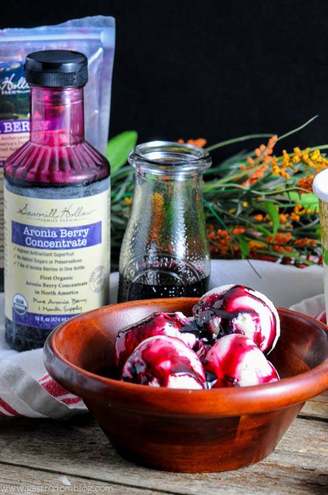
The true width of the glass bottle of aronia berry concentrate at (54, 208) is 0.070 m.
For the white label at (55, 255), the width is 0.071 m.
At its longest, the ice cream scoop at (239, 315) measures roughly 0.050 m.
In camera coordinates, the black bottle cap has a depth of 0.745 m.
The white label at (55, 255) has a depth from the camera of 0.774 m.
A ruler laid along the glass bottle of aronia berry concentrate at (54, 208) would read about 0.199 m.
